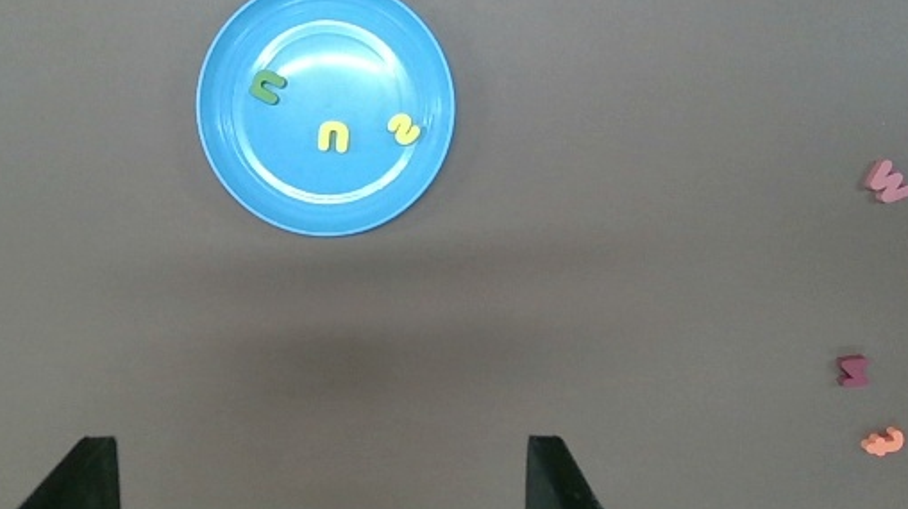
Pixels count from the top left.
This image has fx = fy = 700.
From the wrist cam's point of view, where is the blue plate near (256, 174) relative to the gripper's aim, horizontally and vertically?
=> Left: 79 millimeters, then up: 41 millimeters
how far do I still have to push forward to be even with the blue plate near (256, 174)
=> Approx. 390 millimeters
